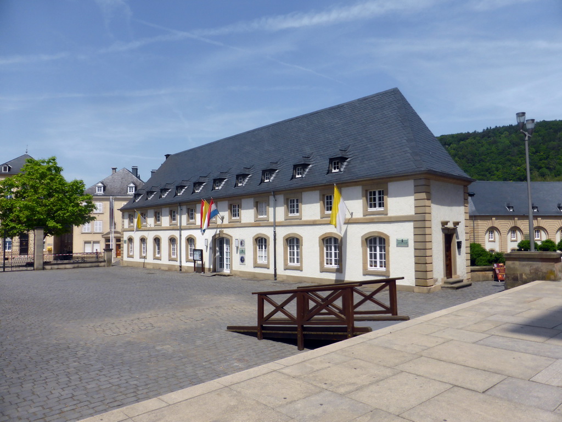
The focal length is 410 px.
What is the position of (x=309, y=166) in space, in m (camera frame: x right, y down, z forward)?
(1.67, -2.56, 23.83)

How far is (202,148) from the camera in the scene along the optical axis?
1483 inches

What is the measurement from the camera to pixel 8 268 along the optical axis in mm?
35969

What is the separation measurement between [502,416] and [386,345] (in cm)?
296

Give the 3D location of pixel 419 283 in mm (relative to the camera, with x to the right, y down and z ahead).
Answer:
(6027, 3175, 17922)

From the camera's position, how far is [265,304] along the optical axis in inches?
651

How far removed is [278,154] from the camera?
27.3 m

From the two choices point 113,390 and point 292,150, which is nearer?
point 113,390

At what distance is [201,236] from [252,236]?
6.23 metres

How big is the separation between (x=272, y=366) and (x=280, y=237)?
58.0ft

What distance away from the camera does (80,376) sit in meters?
7.63

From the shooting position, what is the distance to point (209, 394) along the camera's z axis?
531 centimetres

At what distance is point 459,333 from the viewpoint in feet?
26.7

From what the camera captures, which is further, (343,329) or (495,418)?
(343,329)

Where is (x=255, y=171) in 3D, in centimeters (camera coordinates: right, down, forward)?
(-172, -265, 2770)

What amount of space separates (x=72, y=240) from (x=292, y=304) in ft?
174

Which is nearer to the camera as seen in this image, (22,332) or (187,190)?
(22,332)

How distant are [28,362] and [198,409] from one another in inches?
225

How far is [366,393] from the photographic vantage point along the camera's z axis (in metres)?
5.22

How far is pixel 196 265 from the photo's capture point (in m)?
30.2

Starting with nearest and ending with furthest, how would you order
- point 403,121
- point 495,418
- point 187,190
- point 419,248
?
point 495,418 < point 419,248 < point 403,121 < point 187,190

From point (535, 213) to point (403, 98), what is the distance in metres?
44.5

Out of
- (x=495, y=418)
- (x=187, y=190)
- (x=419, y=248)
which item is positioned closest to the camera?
(x=495, y=418)
